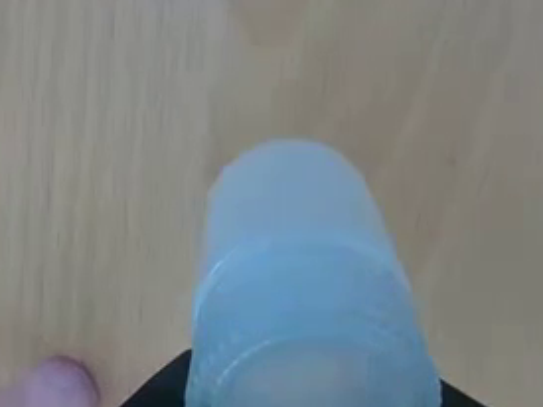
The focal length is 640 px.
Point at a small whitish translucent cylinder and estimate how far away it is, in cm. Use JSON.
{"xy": [314, 384], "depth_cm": 7.3}
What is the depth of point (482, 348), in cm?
15.7
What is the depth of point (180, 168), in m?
0.163
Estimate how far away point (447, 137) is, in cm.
14.5
